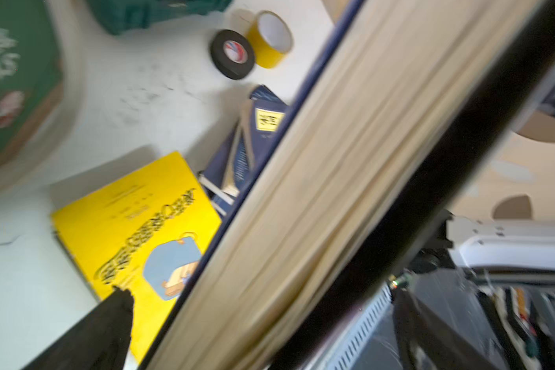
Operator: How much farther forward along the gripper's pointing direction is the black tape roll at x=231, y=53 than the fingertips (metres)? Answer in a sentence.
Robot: Counting only the direction the gripper points, the black tape roll at x=231, y=53 is ahead of the jaw tips by 0.434 m.
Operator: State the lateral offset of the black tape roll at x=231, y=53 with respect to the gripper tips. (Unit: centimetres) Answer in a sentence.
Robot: Lining my fingers up with the black tape roll at x=231, y=53 takes a sideways move of 5.5 cm left.
